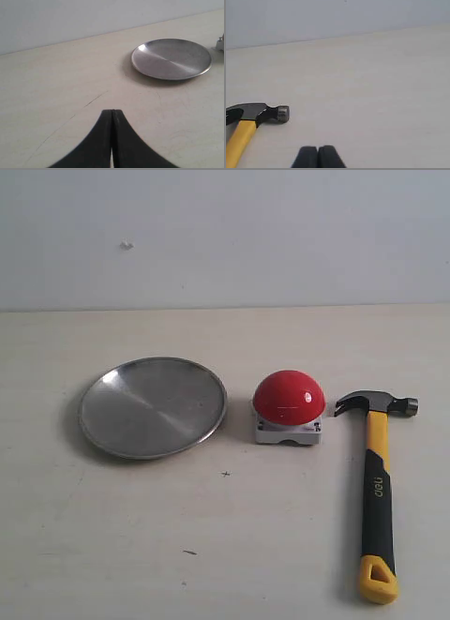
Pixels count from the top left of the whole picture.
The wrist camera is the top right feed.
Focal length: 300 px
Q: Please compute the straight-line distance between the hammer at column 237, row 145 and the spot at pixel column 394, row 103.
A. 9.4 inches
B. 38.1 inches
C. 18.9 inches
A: A
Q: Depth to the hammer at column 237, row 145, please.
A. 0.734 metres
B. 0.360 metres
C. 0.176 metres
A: B
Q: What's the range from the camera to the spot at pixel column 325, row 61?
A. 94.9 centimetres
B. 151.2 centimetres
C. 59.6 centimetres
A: C
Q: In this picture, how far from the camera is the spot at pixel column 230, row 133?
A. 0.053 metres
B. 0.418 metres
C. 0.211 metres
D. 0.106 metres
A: B
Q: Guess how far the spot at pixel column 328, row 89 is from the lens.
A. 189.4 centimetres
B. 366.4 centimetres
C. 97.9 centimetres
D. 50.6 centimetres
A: D
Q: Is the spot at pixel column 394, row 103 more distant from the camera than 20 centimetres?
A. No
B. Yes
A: B
